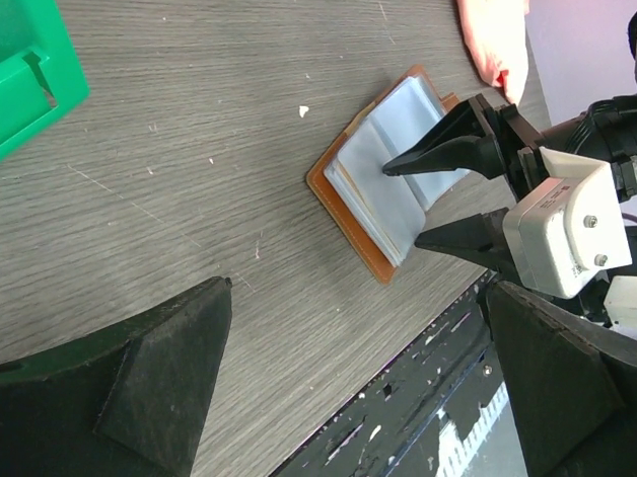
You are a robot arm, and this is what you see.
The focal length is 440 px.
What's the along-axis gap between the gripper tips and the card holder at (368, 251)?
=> 115 mm
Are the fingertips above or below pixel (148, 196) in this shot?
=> below
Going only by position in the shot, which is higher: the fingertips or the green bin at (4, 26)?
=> the green bin at (4, 26)
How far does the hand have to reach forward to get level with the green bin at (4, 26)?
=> 62 mm
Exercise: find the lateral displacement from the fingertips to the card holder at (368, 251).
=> right: 4 mm
